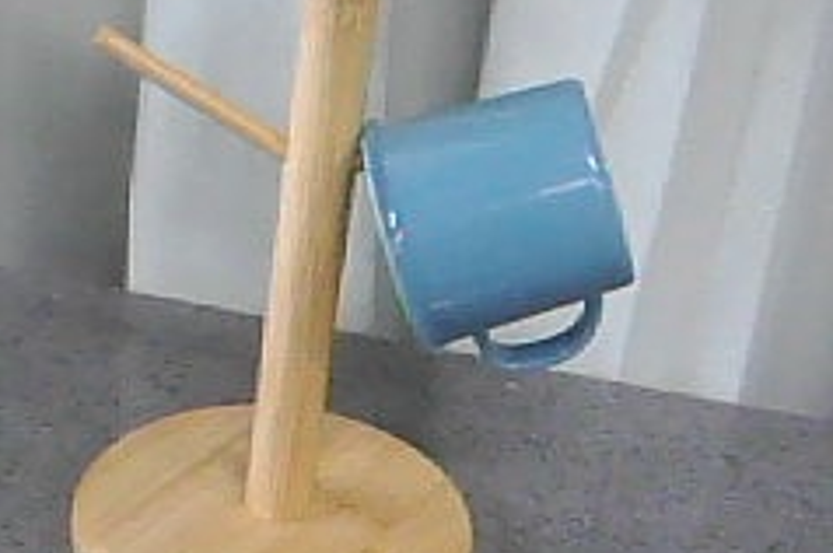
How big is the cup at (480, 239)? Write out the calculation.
Physical size ≈ 6.7 cm
Edge pixels: (391, 260), (616, 209)
Apparent size = √((616 - 391)² + (260 - 209)²) = 231 px
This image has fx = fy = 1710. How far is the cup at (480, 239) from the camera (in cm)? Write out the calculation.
Distance = focal length × physical size / apparent size = 1710 × 6.7 / 231 = 49.6 cm
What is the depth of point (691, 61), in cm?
63.0
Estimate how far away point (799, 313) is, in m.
0.697
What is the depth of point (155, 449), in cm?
58.4
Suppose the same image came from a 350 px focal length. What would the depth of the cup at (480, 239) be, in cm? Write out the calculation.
Distance = focal length × physical size / apparent size = 350 × 6.7 / 231 = 10.2 cm
